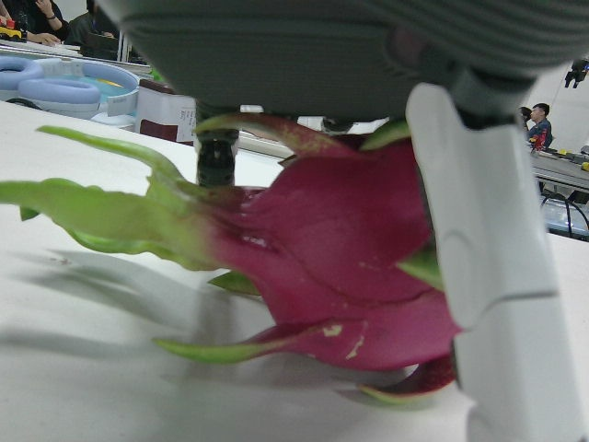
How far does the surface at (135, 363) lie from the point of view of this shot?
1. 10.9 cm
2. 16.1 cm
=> 2
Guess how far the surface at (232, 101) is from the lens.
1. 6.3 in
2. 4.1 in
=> 2
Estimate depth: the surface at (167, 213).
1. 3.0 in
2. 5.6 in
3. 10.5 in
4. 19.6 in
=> 2
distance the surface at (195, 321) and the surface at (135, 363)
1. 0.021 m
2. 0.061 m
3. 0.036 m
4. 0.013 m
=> 3
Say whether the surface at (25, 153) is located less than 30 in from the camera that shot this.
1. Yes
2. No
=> 1
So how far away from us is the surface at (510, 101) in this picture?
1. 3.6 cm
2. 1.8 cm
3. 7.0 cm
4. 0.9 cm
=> 3
